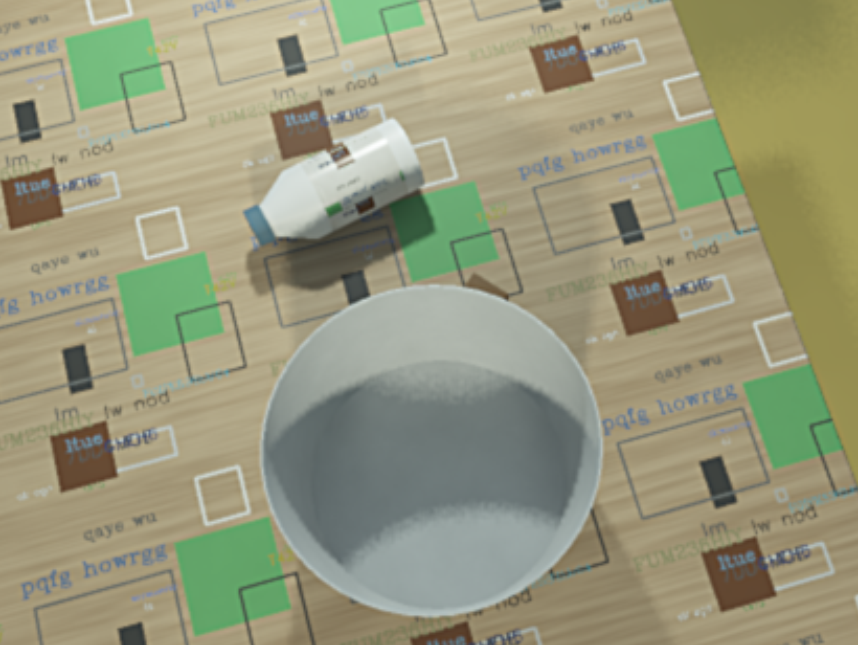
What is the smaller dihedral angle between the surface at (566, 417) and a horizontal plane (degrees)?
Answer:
Roughly 81 degrees
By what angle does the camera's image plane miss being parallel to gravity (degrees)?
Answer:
Roughly 69 degrees
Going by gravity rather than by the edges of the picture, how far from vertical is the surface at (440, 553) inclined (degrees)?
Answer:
Roughly 90 degrees
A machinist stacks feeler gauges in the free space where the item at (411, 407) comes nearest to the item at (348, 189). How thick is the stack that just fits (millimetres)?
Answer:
Roughly 107 mm
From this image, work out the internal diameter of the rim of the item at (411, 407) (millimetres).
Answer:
Roughly 221 mm
